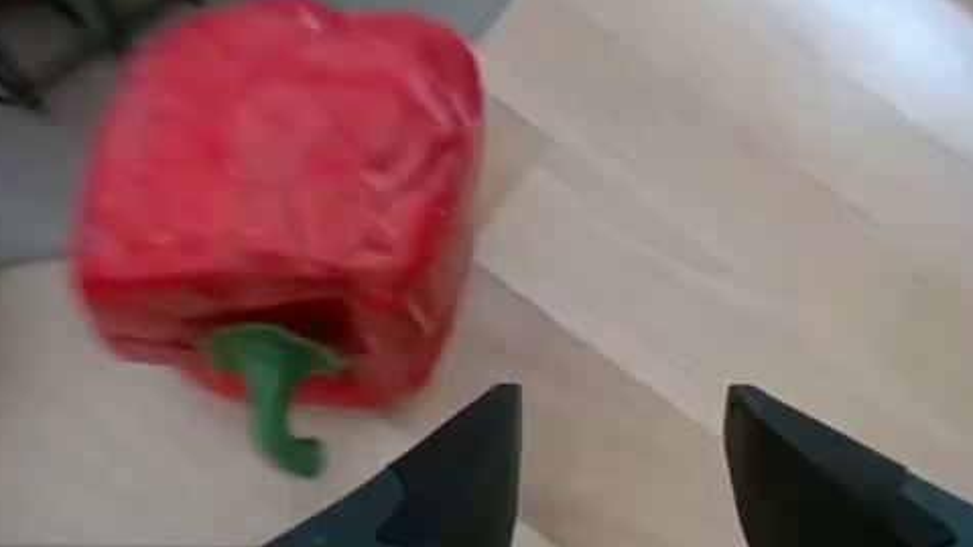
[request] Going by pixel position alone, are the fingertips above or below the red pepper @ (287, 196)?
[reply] below
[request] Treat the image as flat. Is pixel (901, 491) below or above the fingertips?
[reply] below
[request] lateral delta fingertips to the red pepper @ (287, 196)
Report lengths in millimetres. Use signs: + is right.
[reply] -55
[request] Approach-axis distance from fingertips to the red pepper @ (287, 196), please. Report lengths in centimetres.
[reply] 0.7
